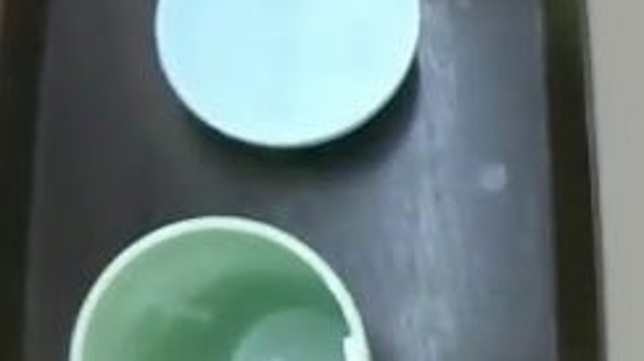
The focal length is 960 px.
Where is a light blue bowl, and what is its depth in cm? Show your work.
Location: (286, 14)
Opposite edges: (154, 21), (418, 21)
Apparent size = 418 - 154 = 264 px
Physical size ≈ 11.5 cm
Depth = focal length × physical size / apparent size = 960 × 11.5 / 264 = 41.8 cm
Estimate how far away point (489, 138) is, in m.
0.45
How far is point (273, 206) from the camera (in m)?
0.44
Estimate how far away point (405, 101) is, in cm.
45.1
